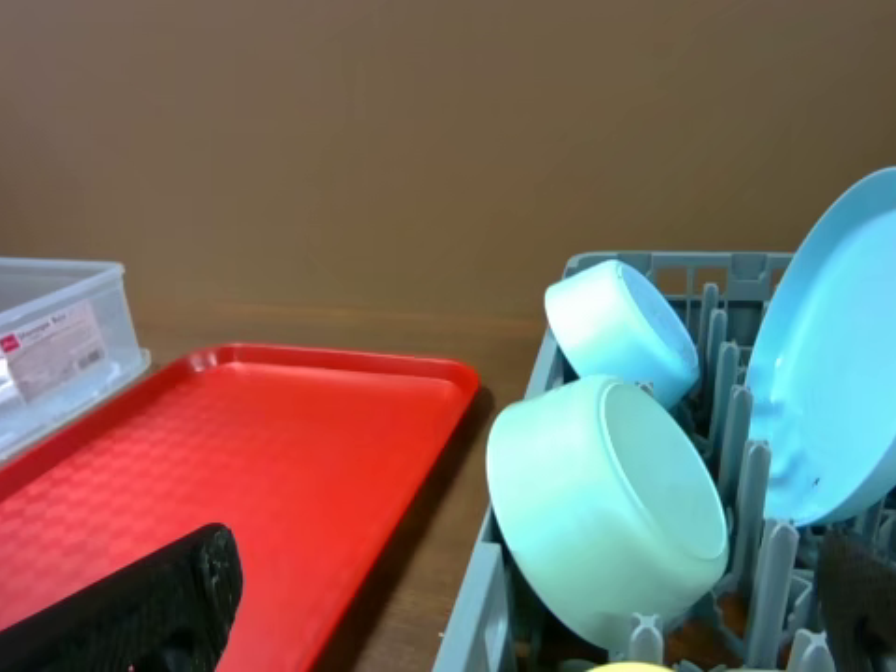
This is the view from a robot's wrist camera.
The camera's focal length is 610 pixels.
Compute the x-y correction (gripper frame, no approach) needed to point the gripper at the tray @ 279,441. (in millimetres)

You'd move 191 millimetres to the left and 193 millimetres down.

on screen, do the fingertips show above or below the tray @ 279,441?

In the camera image, the fingertips are below the tray @ 279,441.

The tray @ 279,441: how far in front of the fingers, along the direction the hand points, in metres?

It's 0.310 metres.

